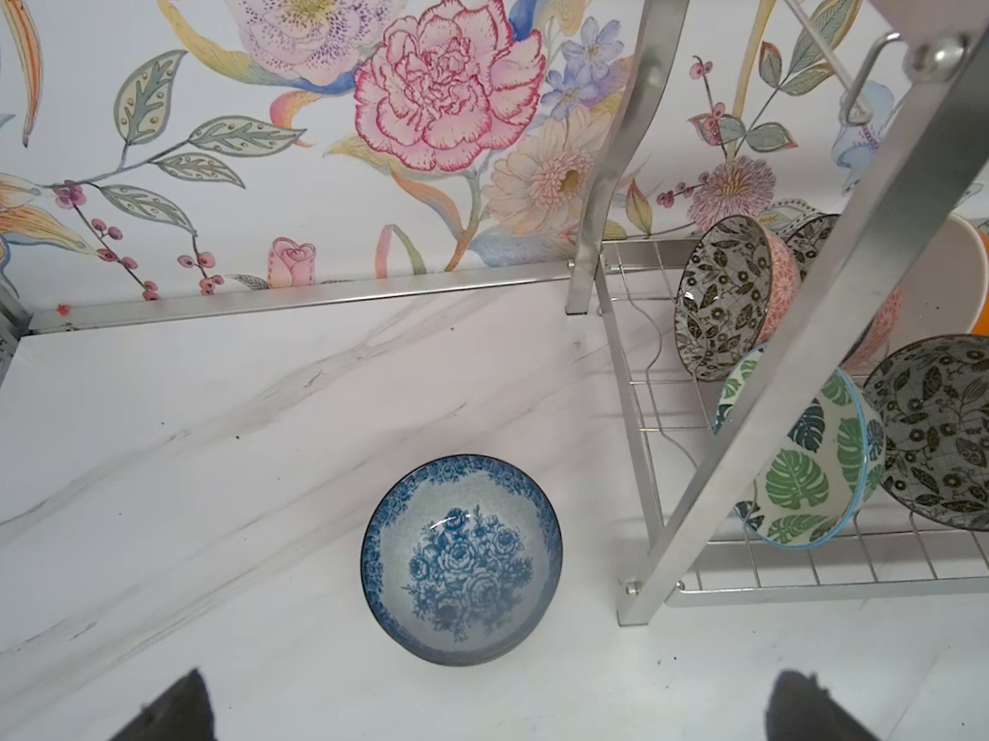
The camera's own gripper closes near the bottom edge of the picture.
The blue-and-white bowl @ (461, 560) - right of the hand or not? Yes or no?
No
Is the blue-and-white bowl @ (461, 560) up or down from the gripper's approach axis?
Down
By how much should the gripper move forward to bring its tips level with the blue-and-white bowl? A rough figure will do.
22 centimeters
